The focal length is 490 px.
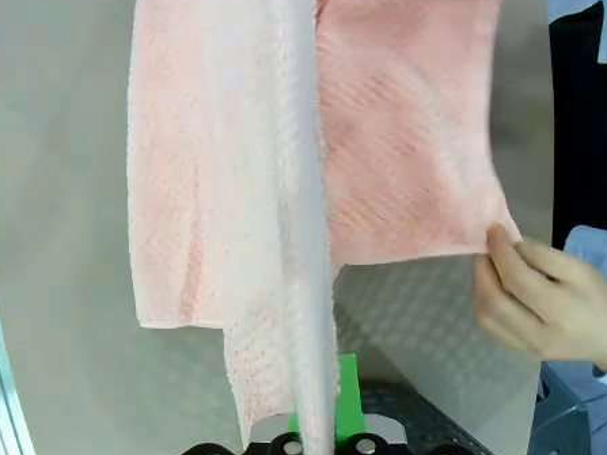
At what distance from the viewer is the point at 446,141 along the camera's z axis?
1.297 ft

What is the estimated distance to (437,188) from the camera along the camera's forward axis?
1.303 ft

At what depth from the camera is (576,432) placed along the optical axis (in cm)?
110.8

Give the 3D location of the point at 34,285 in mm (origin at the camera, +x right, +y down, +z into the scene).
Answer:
(-265, 55, 434)

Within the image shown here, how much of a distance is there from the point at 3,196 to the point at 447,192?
0.412 metres

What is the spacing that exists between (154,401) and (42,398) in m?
0.126

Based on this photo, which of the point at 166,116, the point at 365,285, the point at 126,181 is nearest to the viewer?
the point at 166,116

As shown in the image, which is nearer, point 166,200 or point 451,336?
point 166,200

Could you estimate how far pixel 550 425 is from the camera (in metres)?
1.091

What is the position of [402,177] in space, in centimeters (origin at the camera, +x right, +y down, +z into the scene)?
(8.3, -4.2, 40.5)

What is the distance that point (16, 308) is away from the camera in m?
0.434

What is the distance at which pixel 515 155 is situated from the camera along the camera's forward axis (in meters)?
0.473

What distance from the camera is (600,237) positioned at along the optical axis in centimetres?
43.1

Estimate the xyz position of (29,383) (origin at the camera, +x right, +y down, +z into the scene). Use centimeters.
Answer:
(-29.1, 16.1, 44.5)

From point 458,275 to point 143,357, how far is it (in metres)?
0.327

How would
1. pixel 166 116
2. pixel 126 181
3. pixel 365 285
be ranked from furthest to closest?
pixel 365 285
pixel 126 181
pixel 166 116

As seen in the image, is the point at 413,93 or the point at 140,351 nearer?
the point at 413,93

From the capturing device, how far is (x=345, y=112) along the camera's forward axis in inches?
15.86

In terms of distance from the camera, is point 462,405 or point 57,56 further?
point 462,405

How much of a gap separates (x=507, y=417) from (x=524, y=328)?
0.257 meters

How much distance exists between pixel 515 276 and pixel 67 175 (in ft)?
1.289

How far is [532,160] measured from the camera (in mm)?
476

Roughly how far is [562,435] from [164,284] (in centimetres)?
117.4
